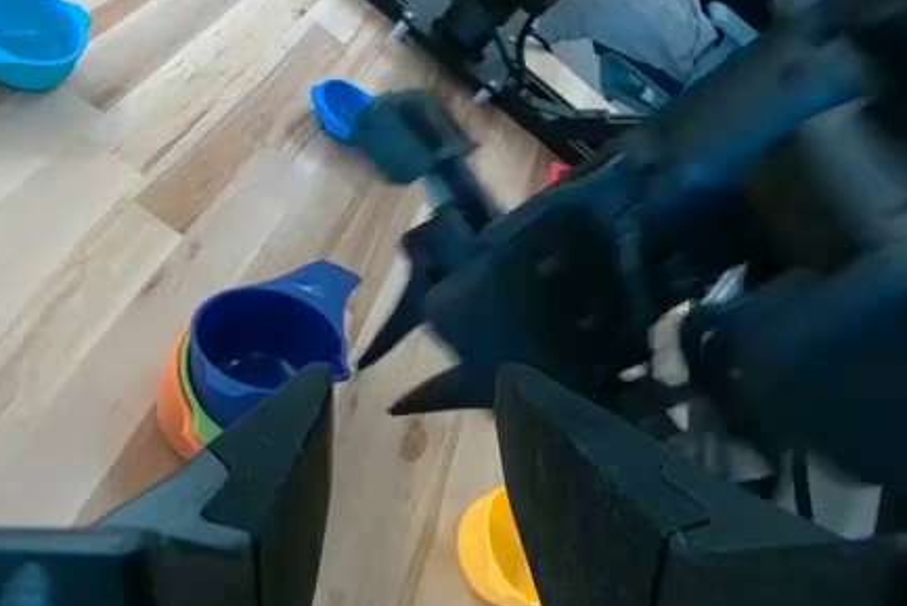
Question: Suppose a light puff of air blows the light blue cup at <11, 30> slightly toward the camera's left. Do the light blue cup at <11, 30> and the orange plastic cup at <491, 552> end up closer together or further apart?
Answer: Further apart.

Question: Would shifting the orange plastic cup at <491, 552> to the left, in the camera's view, reduce its clearance from the light blue cup at <11, 30>?
Answer: Yes.

Question: If rows were numbered upward starting from the bottom edge, which of the light blue cup at <11, 30> or the orange plastic cup at <491, 552> would be in a higher-numbered row?
Answer: The light blue cup.

